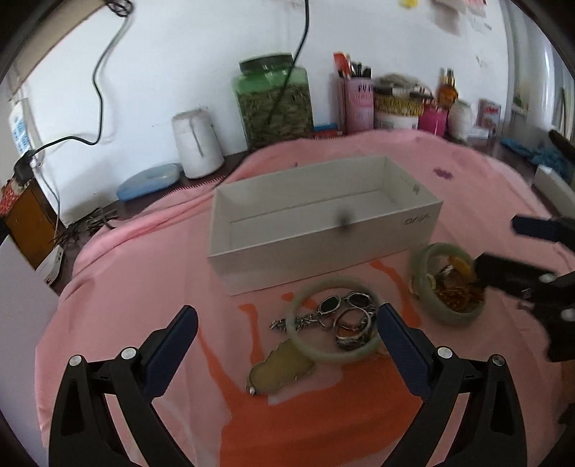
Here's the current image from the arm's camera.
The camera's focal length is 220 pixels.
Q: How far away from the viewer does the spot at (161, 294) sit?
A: 0.178 metres
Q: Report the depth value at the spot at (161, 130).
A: 0.326 metres
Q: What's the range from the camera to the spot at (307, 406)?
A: 0.105 metres
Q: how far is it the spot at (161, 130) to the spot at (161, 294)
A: 0.323 metres
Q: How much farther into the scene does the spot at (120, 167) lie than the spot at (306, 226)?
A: 0.128 metres
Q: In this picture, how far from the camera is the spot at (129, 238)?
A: 0.239 metres
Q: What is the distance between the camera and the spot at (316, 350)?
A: 0.131 metres
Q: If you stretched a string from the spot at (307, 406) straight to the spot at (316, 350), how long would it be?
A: 0.039 metres
